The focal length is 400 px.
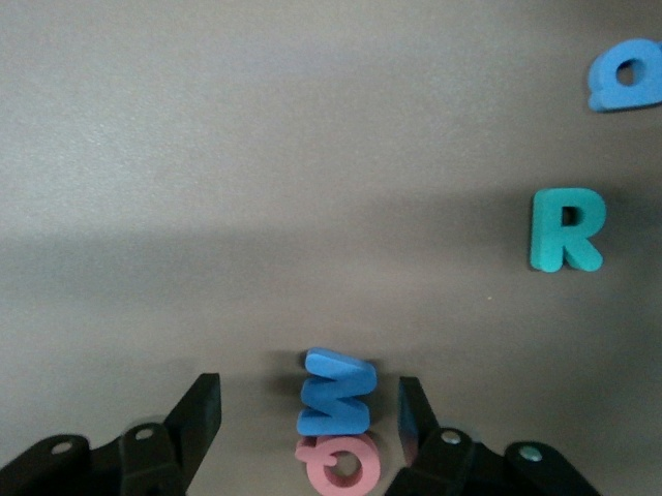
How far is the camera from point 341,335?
175 mm

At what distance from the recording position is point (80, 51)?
0.157 metres

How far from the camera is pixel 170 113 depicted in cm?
16.0

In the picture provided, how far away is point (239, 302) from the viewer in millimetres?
173

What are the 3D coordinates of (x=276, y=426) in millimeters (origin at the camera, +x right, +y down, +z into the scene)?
(-26, 80, 183)

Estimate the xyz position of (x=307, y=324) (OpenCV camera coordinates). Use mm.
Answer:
(-12, 32, 175)

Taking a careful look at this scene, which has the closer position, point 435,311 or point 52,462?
point 52,462

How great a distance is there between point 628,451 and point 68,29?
299 mm

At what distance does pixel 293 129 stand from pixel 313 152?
0.040ft

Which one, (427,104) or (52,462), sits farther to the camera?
(427,104)

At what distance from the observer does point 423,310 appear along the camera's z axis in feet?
0.568

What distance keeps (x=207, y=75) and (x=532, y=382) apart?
0.190 metres

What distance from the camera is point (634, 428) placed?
0.593 ft

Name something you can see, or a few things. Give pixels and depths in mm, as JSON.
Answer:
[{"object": "pink letter", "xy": [341, 462], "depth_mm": 186}]

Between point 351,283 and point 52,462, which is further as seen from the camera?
point 351,283

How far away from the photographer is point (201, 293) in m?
0.173

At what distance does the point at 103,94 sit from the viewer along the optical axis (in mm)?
159
